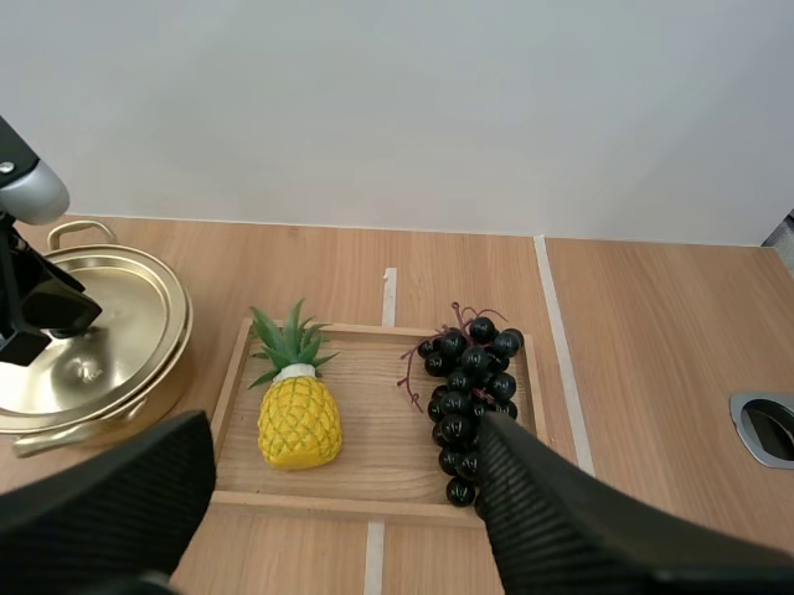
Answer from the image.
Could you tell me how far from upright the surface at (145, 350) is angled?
roughly 86°
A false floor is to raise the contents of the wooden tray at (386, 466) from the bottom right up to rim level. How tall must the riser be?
roughly 1.6 centimeters
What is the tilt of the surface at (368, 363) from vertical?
roughly 89°
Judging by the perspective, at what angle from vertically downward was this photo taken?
roughly 38°
